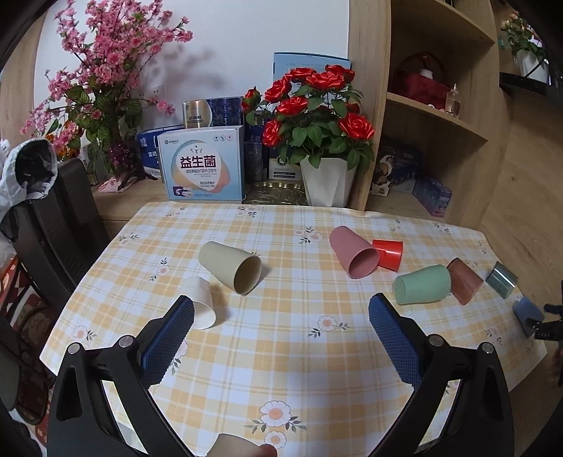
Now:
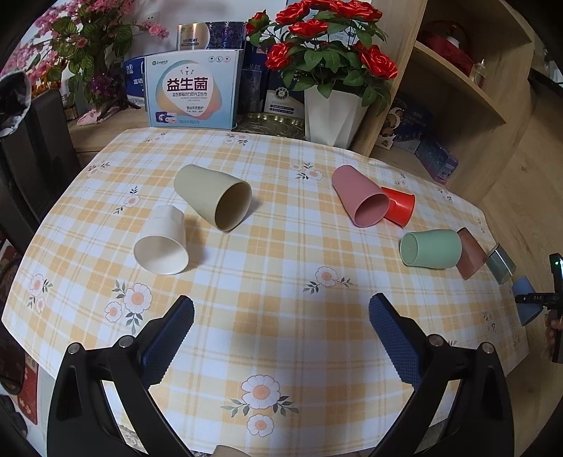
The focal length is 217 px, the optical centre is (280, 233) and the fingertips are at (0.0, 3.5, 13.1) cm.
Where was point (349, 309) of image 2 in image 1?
[347, 347]
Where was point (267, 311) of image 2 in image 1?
[279, 353]
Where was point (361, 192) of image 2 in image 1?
[353, 249]
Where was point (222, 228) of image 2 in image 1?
[241, 292]
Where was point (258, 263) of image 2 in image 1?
[270, 317]
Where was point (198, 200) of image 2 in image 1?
[219, 271]
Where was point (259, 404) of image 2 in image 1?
[274, 423]
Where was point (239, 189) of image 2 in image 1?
[252, 261]
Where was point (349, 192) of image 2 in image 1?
[344, 251]
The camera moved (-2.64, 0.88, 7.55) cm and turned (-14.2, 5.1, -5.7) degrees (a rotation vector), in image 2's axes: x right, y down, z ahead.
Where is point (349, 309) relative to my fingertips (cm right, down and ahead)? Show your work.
In image 1: (347, 347)
Lens distortion: too large to triangulate
Estimated depth ~ 25.0 cm
Right of the camera ~ 8.6 cm
Down from the camera ~ 9.5 cm
Offset = (right, down, depth) - fingertips = (8.6, 9.5, 25.0) - (0.0, 3.5, 13.1) = (8.6, 6.0, 11.9) cm
Is that point where the fingertips would close? no
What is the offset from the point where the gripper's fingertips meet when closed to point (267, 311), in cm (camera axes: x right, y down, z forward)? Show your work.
In image 1: (279, 353)
Lens distortion: too large to triangulate
Estimated depth ~ 23.3 cm
Right of the camera ~ -1.5 cm
Down from the camera ~ 8.8 cm
Offset = (right, down, depth) - fingertips = (-1.5, 8.8, 23.3) - (0.0, 3.5, 13.1) = (-1.5, 5.3, 10.2) cm
Is that point where the fingertips would close? no
